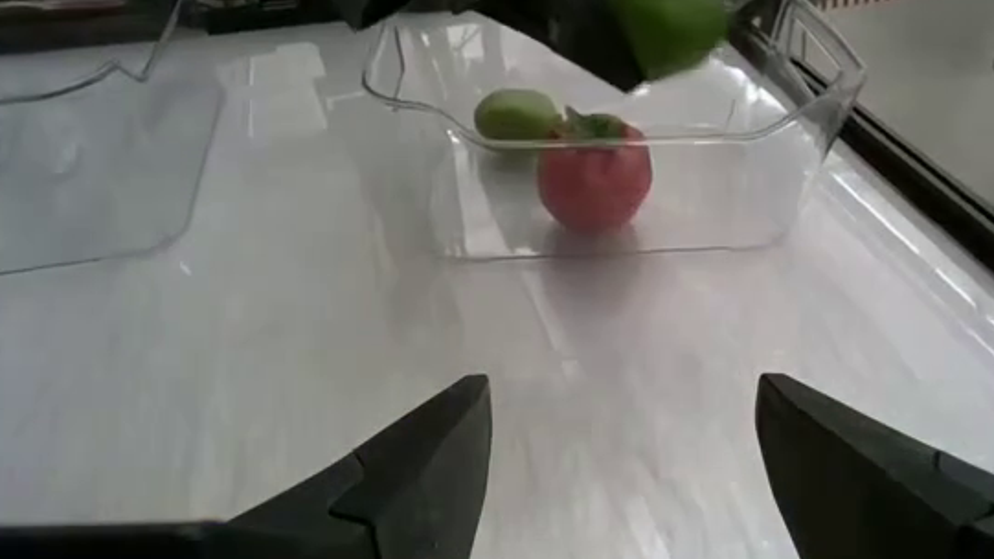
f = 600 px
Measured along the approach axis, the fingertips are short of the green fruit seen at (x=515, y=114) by 32cm.
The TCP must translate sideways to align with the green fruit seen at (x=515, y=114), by 5cm left.
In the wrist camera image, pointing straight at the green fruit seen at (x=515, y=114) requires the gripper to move up.
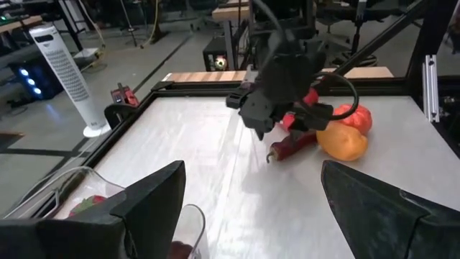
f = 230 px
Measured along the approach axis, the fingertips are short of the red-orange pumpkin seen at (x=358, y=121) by 35cm.
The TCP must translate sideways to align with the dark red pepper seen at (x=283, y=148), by 9cm right.
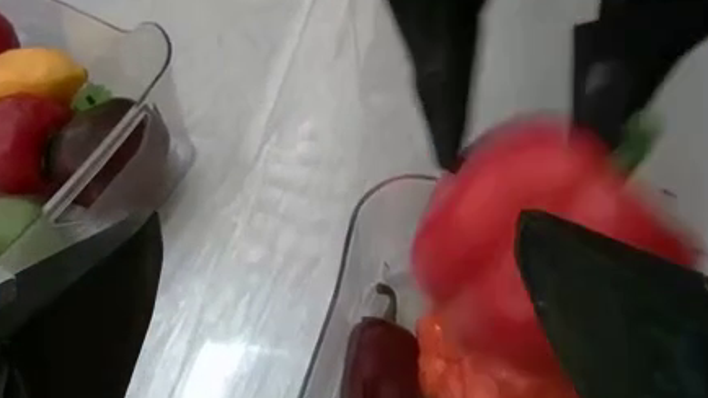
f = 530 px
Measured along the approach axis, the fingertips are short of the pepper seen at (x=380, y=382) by 12cm.
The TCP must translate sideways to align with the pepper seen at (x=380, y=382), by 4cm right.
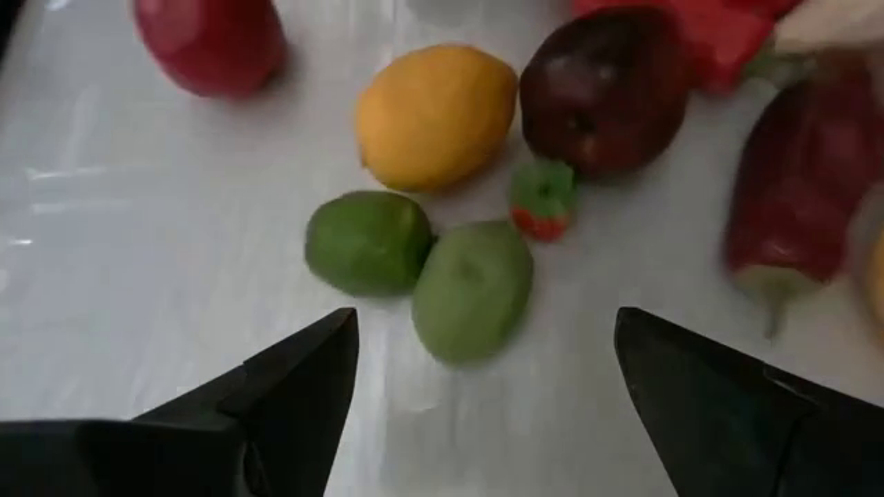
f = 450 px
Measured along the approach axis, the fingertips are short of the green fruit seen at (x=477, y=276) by 5cm.
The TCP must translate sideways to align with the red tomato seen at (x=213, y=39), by 12cm left.
